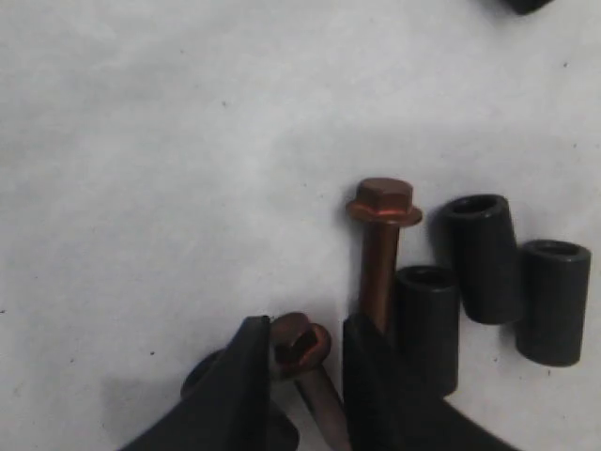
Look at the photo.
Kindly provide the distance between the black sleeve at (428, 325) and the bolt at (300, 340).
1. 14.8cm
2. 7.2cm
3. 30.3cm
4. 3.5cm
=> 4
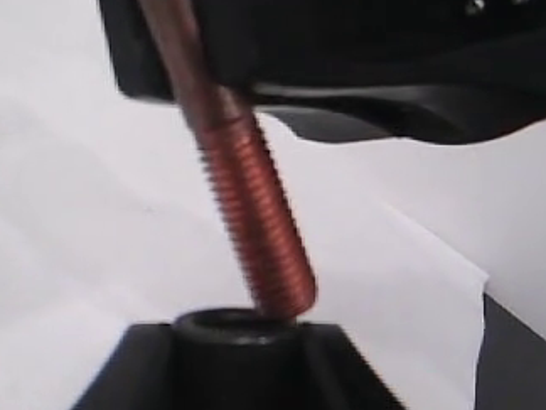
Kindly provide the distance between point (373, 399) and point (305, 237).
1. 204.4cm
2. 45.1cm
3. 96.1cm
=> 2
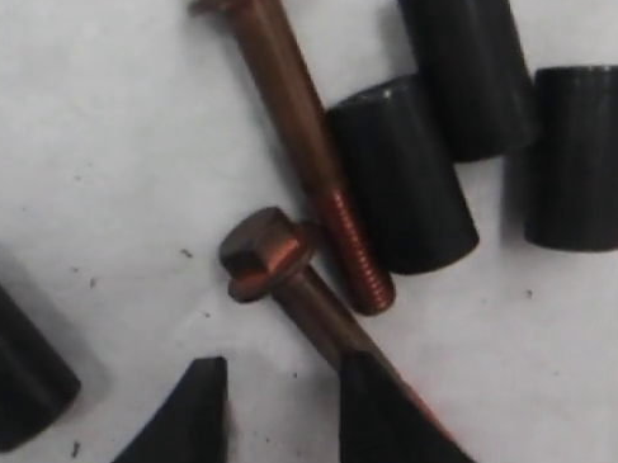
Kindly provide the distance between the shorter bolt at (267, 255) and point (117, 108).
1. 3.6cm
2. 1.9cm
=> 1
